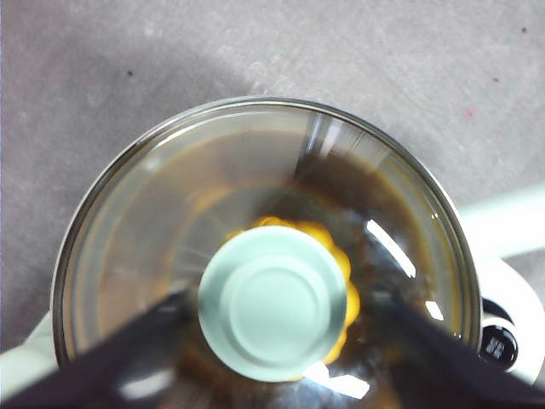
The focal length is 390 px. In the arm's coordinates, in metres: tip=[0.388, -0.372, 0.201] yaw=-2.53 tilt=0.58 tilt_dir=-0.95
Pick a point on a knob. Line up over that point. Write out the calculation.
Knob: pixel (272, 302)
Where the gripper would land: (282, 297)
Gap right in the picture: about -0.002 m
Gap up in the picture: about -0.001 m
Picture right, in the arm's axes = (cos(yaw), sin(yaw)) = (cos(-2.53), sin(-2.53)) = (-0.819, -0.574)
Picture up, in the arm's axes = (-sin(yaw), cos(yaw)) = (0.574, -0.819)
Move = gap right * picture right + gap up * picture up = -0.002 * (-0.819, -0.574) + (-0.001) * (0.574, -0.819) = (0.001, 0.002) m
Target = tip + move = (0.388, -0.372) + (0.001, 0.002) = (0.389, -0.370) m
Length of the move = sqrt(0.001^2 + 0.002^2) = 0.002 m
Lined up to begin with (within 0.02 m)? 0.002 < 0.02, so yes
